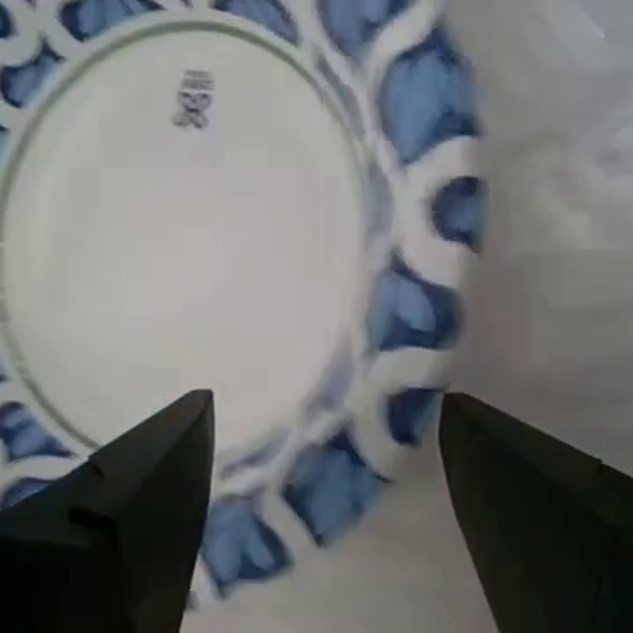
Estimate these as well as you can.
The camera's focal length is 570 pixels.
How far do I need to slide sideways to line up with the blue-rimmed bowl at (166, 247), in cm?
4.2 centimeters left to line up with the blue-rimmed bowl at (166, 247).
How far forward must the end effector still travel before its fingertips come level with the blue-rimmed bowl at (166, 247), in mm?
Estimated 63 millimeters.
